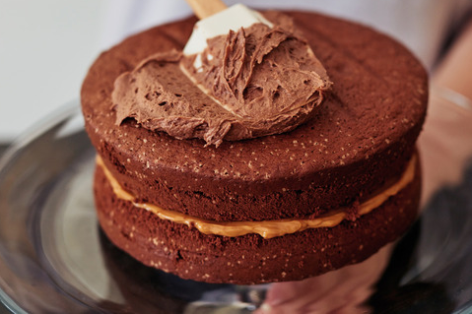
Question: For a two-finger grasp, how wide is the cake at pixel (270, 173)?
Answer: Approx. 191 millimetres.

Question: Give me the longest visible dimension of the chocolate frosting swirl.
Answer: Approx. 124 millimetres.

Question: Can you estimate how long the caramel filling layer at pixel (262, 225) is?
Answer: Approx. 172 millimetres.

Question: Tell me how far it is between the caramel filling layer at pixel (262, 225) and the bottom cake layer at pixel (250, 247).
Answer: Approx. 15 millimetres.

